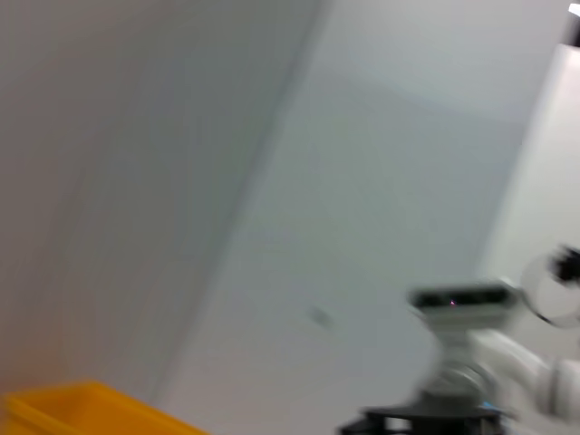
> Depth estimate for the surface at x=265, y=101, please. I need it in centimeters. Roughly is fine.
90 centimeters.
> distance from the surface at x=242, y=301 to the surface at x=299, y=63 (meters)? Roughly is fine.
0.43 meters.
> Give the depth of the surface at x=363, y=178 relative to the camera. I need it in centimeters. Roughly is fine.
93 centimeters.
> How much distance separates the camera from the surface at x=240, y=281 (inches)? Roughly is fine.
37 inches.
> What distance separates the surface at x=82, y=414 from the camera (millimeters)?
625 millimeters.
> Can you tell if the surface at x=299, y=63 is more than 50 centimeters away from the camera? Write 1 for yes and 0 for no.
1
